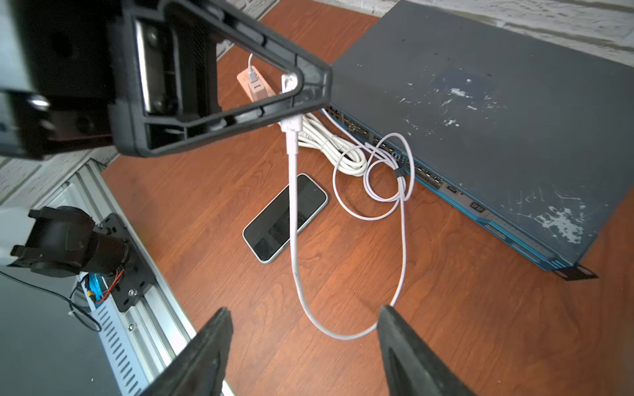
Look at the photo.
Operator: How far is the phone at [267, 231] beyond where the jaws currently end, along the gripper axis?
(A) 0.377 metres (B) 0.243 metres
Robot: B
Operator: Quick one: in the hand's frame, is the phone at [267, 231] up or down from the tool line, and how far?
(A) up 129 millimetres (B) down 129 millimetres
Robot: B
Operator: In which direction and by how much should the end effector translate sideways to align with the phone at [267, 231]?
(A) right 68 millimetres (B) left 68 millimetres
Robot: B
